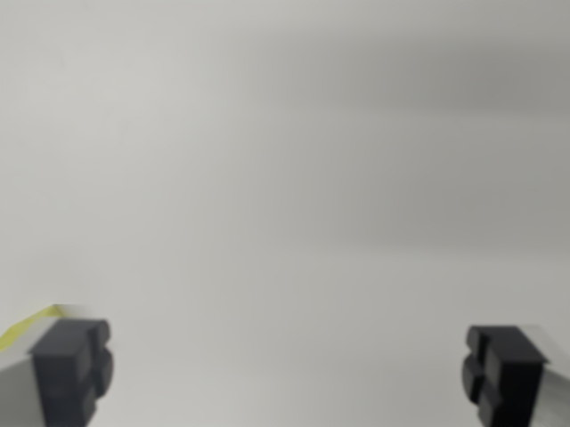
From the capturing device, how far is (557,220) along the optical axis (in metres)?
0.41

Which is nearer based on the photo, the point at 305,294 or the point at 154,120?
the point at 154,120

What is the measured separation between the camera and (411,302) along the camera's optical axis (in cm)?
43.2

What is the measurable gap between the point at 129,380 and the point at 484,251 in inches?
14.37

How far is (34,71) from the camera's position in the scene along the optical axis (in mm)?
350

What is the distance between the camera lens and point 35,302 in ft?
1.38

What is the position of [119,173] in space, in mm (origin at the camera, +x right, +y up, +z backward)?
(-144, 35, -380)

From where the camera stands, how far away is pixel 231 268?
1.355 ft

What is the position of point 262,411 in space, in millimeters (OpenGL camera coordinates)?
(-31, -205, -471)

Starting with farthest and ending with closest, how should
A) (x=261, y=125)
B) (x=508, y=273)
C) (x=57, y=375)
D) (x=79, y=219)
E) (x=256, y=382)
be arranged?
(x=256, y=382)
(x=508, y=273)
(x=79, y=219)
(x=261, y=125)
(x=57, y=375)

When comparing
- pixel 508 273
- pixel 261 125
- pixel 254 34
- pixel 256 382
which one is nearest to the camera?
pixel 254 34

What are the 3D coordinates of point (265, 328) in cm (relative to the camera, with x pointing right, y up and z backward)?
(-2.5, -11.0, -43.7)

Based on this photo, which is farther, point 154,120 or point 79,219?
point 79,219

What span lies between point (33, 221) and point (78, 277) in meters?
0.06

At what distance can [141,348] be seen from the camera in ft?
1.44

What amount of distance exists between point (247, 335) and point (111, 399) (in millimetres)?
157

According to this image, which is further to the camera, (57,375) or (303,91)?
(303,91)

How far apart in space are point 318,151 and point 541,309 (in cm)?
26.8

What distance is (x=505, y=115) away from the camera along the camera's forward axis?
372mm

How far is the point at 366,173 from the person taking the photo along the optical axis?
1.266 feet

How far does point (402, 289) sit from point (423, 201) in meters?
0.09

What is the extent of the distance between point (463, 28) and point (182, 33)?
0.705ft

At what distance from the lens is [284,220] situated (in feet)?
1.31
